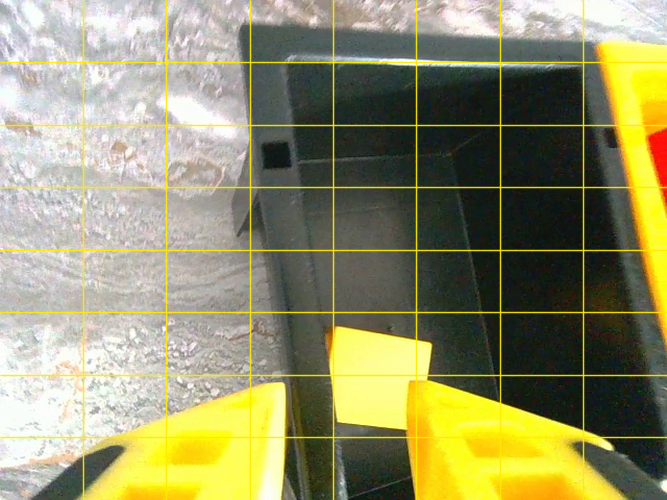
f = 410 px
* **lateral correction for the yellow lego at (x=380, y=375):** right
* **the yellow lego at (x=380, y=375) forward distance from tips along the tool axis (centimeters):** 4.2
